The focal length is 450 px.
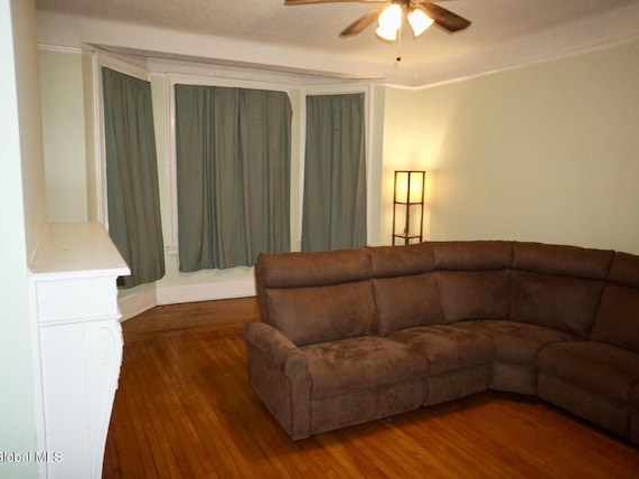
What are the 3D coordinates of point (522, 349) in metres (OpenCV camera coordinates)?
(1.29, 0.70, 2.94)

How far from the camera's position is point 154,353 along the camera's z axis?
359cm

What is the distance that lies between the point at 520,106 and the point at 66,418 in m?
4.14

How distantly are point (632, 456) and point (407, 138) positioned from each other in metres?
3.77

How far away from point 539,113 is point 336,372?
117 inches

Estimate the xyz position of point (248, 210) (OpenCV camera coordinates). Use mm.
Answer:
(-803, -324, 5126)

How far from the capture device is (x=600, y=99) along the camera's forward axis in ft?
11.6

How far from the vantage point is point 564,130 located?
3.80m

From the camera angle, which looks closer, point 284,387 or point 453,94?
point 284,387

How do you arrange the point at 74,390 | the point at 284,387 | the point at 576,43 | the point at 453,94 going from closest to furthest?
the point at 74,390
the point at 284,387
the point at 576,43
the point at 453,94

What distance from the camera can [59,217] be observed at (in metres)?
3.57

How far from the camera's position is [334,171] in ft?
17.6

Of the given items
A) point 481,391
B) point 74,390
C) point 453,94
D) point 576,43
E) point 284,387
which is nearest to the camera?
point 74,390

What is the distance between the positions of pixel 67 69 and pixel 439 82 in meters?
3.60

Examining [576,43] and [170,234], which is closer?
[576,43]

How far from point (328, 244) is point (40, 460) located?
13.6 feet

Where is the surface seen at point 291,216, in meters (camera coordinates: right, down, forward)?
(-0.35, -0.28, 5.60)

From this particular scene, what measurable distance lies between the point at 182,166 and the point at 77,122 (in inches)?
51.7

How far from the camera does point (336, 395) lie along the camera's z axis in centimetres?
247

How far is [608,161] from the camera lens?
3.51 metres

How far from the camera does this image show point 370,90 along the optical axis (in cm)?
508

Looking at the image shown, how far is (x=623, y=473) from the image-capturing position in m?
2.25

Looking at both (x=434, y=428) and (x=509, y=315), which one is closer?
(x=434, y=428)
